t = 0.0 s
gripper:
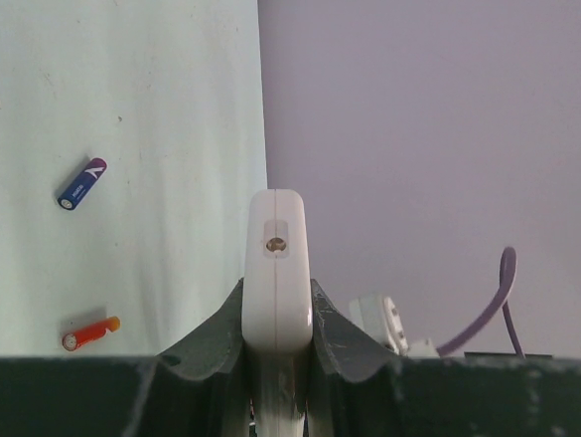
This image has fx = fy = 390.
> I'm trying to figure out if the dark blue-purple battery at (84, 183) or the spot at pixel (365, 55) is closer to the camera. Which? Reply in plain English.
The dark blue-purple battery at (84, 183), it seems.
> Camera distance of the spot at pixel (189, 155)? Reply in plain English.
Somewhere near 41.2cm.
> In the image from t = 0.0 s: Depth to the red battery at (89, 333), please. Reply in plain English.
Depth: 23.1cm.
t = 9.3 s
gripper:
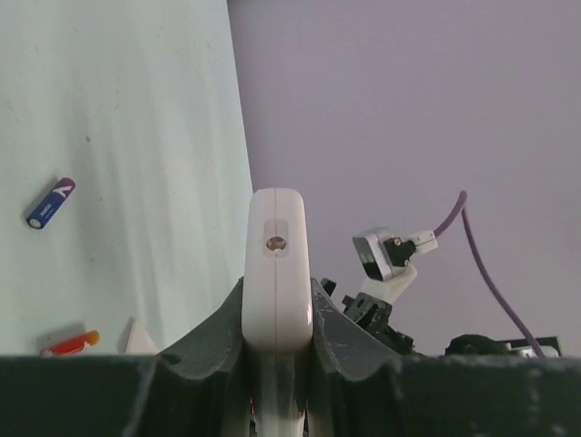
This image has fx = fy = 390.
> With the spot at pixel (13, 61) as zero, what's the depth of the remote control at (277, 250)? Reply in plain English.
Estimated -12.9cm.
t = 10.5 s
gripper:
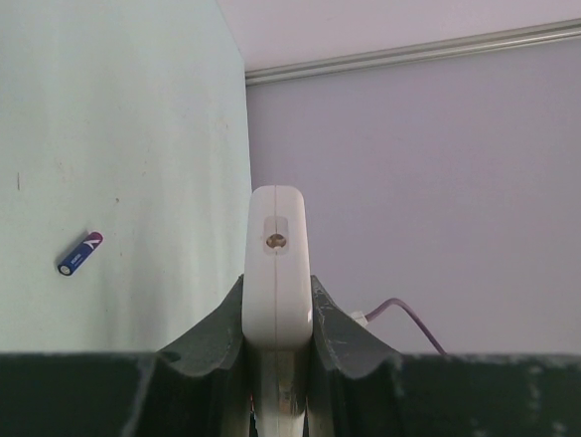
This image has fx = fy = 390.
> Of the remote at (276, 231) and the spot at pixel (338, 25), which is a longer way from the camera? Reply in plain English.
The spot at pixel (338, 25) is deeper.
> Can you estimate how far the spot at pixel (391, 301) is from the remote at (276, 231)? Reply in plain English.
Roughly 77.4cm.
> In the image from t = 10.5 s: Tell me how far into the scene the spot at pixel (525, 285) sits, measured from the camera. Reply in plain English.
Close to 79.7cm.
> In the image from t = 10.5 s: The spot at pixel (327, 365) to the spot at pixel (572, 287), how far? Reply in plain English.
Just about 90.8cm.
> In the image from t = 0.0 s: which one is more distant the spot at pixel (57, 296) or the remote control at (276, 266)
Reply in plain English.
The more distant is the spot at pixel (57, 296).
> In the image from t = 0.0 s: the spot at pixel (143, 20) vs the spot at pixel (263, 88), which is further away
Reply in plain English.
The spot at pixel (263, 88) lies farther out.
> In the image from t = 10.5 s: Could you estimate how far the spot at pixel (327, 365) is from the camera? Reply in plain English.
7.6cm, roughly.
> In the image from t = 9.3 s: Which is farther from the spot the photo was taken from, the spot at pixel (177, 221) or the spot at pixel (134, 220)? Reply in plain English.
I think the spot at pixel (177, 221).
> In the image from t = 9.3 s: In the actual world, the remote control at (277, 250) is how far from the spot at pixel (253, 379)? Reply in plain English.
Around 3.4cm.
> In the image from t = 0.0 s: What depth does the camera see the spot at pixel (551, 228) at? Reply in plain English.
The camera is 76.9cm from the spot at pixel (551, 228).
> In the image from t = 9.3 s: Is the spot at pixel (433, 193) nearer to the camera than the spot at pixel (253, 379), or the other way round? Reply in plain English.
Going with the spot at pixel (253, 379).
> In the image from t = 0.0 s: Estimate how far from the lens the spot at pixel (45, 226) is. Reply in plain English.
I'd say 21.1cm.
